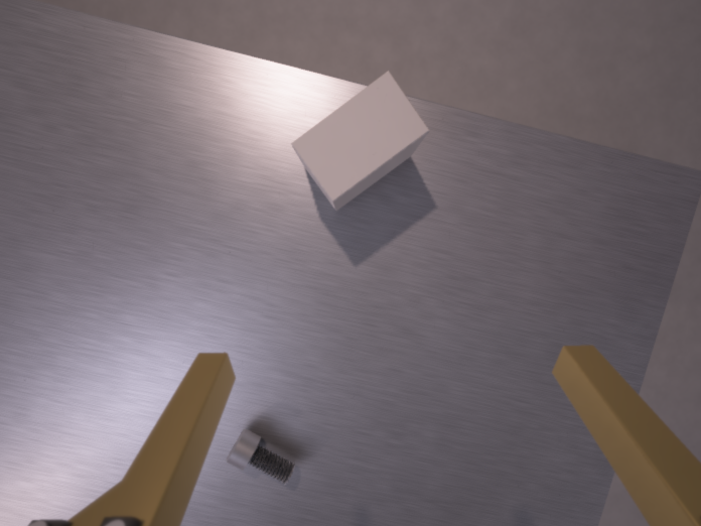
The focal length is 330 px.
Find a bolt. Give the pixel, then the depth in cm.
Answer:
[259, 457], 30.8 cm

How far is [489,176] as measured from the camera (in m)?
0.313

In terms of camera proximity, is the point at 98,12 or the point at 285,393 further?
the point at 98,12

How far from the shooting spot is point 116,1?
89.3 cm

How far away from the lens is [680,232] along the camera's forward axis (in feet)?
1.043

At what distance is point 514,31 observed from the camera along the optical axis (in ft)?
2.980

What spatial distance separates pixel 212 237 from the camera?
31.4 cm

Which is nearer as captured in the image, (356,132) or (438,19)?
(356,132)

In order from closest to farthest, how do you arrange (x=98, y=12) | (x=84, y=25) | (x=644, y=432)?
(x=644, y=432) → (x=84, y=25) → (x=98, y=12)

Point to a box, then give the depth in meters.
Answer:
[361, 141], 0.238 meters

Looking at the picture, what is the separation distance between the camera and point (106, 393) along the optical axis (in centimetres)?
32.3

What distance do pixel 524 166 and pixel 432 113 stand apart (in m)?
0.102

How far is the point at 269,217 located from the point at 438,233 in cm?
16.4

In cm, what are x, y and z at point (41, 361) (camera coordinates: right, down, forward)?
(-30.3, 9.6, 32.0)

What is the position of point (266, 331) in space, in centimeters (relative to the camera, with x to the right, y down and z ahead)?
(-8.3, 6.7, 32.0)

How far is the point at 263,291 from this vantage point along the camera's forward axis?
12.51 inches

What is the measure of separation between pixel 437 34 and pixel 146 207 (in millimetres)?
937

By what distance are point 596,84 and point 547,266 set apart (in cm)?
93.3

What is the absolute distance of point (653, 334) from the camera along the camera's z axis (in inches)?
12.78
